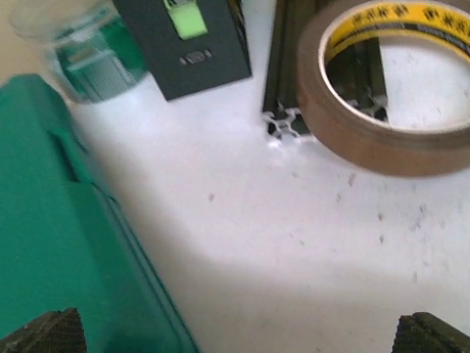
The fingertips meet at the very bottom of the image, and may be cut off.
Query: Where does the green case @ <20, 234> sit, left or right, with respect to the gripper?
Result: left
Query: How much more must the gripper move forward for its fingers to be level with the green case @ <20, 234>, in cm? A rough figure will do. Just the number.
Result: 6
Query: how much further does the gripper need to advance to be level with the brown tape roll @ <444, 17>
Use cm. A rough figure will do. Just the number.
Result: 13
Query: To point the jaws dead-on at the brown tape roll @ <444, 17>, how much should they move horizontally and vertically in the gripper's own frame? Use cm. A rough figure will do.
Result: right by 9 / up by 7
